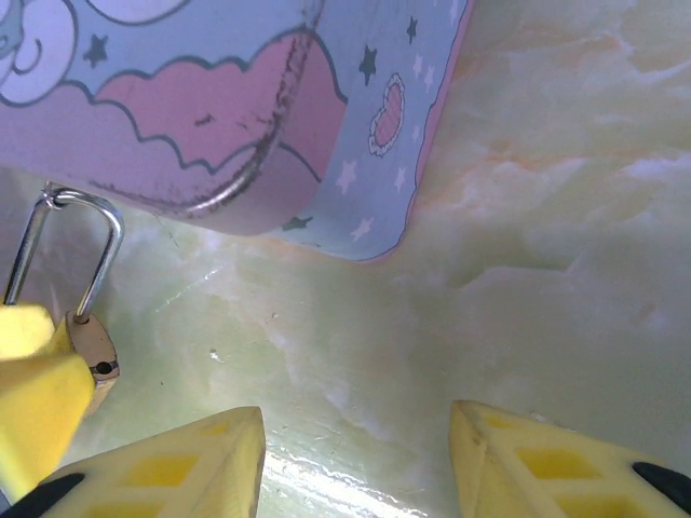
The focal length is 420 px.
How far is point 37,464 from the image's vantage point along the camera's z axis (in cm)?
10.6

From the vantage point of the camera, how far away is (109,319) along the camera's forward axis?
0.525 feet

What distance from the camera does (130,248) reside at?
16.1 centimetres

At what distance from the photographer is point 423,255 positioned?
4.68 inches

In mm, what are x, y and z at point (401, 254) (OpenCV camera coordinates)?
(15, -2, 121)

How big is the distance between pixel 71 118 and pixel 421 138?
0.077 metres

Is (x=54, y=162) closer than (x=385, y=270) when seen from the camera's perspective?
Yes

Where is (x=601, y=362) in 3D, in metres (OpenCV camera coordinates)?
(0.061, 0.024, 0.100)

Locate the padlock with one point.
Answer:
(95, 362)

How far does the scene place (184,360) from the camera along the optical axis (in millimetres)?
145

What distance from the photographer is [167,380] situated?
146 mm

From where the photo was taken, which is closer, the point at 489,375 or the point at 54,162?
the point at 54,162

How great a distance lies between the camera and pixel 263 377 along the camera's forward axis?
13.3cm

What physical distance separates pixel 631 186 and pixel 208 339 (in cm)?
13.1

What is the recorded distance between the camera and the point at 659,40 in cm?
10.4

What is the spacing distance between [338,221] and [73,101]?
0.160 ft

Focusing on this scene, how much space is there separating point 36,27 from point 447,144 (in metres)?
0.096

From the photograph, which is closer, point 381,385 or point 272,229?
point 272,229
